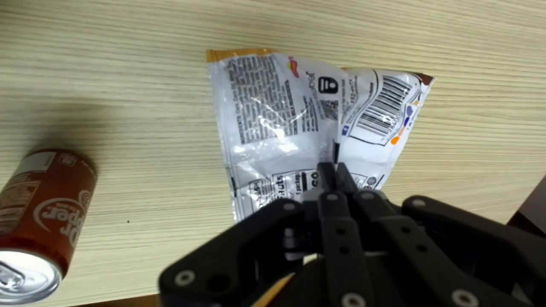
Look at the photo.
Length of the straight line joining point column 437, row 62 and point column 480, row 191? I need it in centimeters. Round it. approx. 25 centimeters
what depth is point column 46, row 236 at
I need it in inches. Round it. approx. 8 inches
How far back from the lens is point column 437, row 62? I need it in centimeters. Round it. approx. 30 centimeters
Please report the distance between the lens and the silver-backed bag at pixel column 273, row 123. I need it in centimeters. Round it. approx. 16 centimeters
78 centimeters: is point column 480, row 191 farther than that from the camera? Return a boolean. false
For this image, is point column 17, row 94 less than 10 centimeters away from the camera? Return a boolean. false
